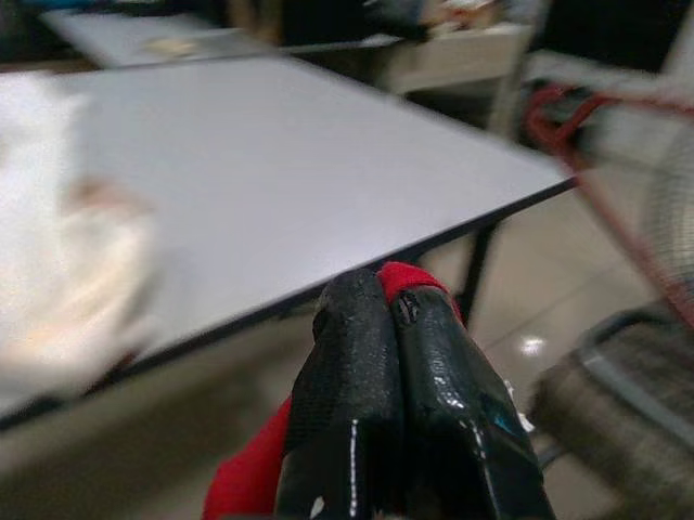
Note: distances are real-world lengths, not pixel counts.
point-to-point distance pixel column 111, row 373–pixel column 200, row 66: 30.6 in
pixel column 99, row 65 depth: 34.2 in
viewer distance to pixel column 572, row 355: 27.3 in
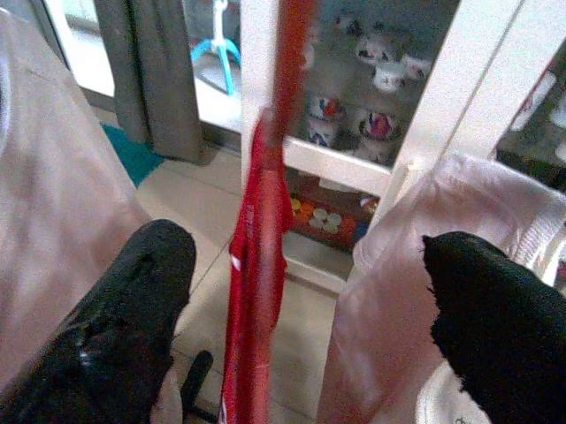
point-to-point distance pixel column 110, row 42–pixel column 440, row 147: 34.7 in
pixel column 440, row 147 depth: 21.1 in
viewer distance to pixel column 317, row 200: 37.7 in
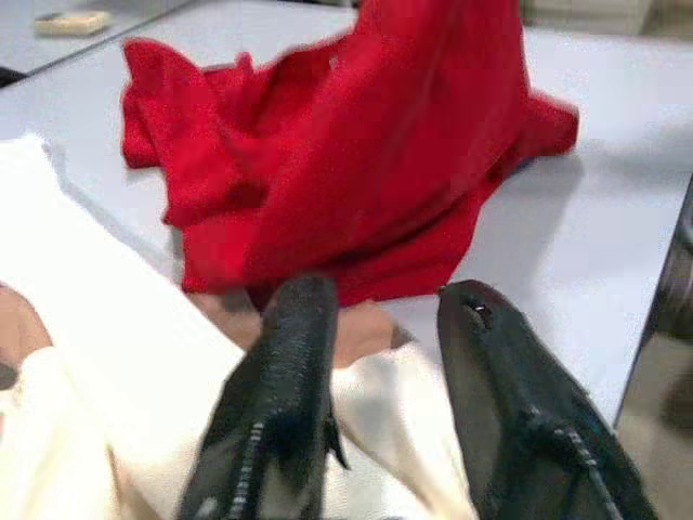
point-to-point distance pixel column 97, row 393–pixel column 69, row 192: 9.1 in
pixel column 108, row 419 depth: 6.9 in
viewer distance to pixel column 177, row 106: 14.2 in
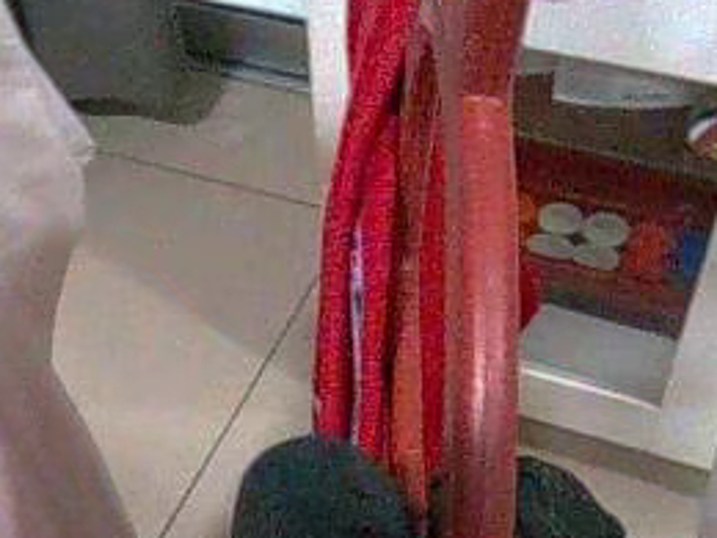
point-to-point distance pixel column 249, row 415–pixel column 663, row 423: 15.3 in
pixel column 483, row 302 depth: 2.6 in
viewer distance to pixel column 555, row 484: 3.2 in
